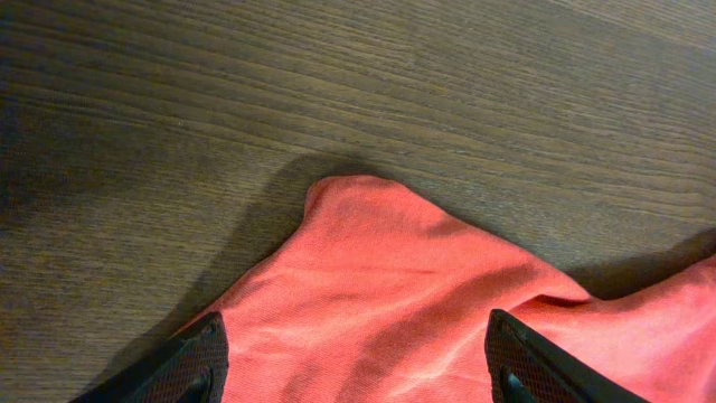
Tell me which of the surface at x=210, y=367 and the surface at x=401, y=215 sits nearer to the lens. The surface at x=210, y=367
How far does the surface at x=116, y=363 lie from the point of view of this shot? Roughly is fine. 14 centimeters
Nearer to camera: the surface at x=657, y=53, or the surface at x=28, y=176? The surface at x=28, y=176
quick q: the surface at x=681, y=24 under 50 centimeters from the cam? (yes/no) Yes
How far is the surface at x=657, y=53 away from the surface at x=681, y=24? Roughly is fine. 3 centimeters
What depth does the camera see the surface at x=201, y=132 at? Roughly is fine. 15 centimeters
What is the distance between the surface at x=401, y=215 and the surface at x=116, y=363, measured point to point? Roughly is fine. 13 centimeters
